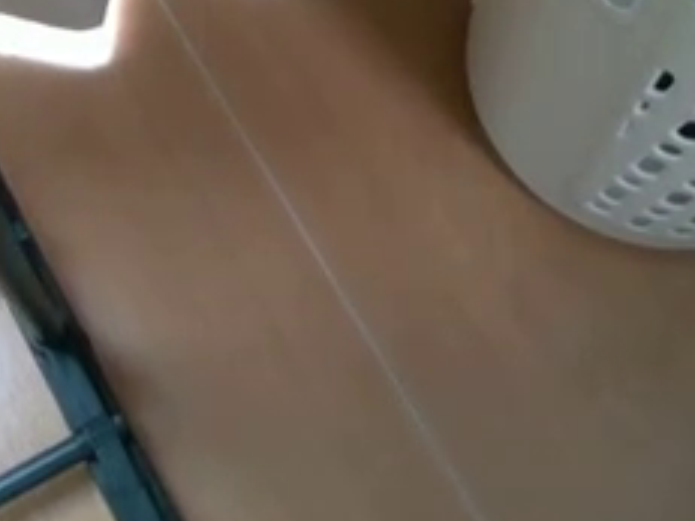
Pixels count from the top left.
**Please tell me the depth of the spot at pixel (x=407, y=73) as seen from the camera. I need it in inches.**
Approx. 33.5 inches.

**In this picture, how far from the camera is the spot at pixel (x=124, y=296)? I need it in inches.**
Approx. 29.7 inches.

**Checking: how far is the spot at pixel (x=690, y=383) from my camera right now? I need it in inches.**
Approx. 30.9 inches.

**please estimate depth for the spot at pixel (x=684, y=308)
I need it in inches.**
Approx. 31.7 inches.

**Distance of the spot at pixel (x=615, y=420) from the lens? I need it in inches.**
Approx. 30.2 inches.

